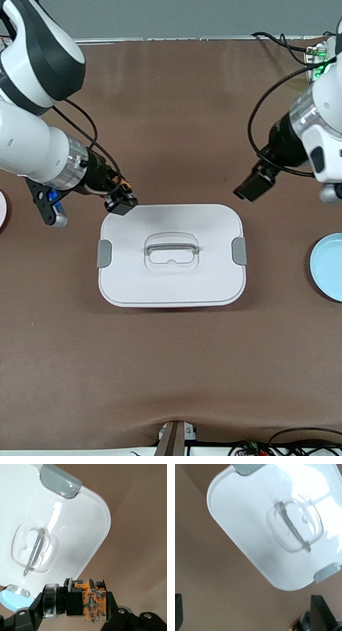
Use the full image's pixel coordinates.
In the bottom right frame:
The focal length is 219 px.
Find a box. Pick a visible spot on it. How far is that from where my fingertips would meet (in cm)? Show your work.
Where the fingertips would meet: pixel (246, 606), depth: about 16.4 cm
Box: pixel (242, 516), depth: about 40.3 cm
Ahead = object depth - fingertip depth = 40.3 - 16.4 = 23.9 cm
Right of the fingertips: about -2.2 cm
Down from the fingertips: about -7.6 cm
Total distance = sqrt(ahead^2 + right^2 + down^2) = sqrt(23.9^2 + (-2.2)^2 + (-7.6)^2) = 25.2 cm
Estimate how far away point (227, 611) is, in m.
0.723
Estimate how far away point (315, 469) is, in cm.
38.1
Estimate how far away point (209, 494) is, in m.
0.380
